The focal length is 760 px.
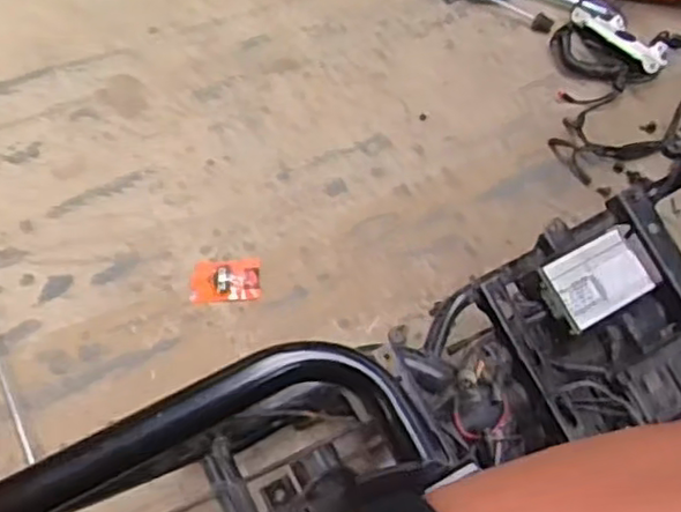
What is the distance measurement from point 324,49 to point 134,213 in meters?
0.356

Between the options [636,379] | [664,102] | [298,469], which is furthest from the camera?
[664,102]

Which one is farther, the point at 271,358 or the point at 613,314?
the point at 613,314

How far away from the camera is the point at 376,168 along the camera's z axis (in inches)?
36.36

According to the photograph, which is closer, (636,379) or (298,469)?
(298,469)

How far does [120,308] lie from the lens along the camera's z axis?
821 mm

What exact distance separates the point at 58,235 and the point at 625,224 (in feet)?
2.016

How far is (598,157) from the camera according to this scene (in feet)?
3.082

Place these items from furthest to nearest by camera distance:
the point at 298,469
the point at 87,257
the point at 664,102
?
1. the point at 664,102
2. the point at 87,257
3. the point at 298,469

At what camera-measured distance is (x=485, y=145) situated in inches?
37.53

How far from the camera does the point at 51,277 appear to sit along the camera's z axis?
0.838 m

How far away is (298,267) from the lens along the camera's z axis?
85.5 centimetres

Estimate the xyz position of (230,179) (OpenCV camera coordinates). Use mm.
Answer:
(-133, -92, 918)

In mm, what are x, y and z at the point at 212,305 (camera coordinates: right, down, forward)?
(-137, 53, 823)

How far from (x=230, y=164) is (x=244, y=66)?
16.9cm

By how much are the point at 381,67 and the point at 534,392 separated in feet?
1.702

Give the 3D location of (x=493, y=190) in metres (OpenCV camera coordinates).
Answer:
(0.185, -0.080, 0.919)

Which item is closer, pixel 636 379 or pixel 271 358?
pixel 271 358

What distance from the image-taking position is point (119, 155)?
0.926 m

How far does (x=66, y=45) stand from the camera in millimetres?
1026

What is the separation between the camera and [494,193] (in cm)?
91.6

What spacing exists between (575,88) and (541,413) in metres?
0.482

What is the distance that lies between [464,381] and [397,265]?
0.230 meters
